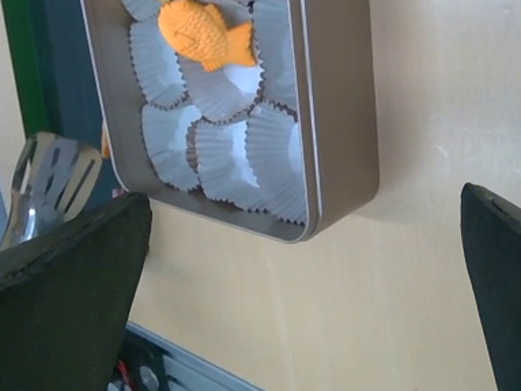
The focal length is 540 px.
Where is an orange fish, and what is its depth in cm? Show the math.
Position in the image: (193, 30)
Opposite edges: (197, 61), (220, 12)
Size in pixels = sqrt((220 - 197)^2 + (61 - 12)^2) = 54 px
Actual size: about 3.2 cm
Depth = focal length * actual size / size in pixels = 540 * 3.2 / 54 = 32.0 cm
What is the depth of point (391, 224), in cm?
30.5
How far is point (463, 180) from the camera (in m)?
0.27
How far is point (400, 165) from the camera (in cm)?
29.1
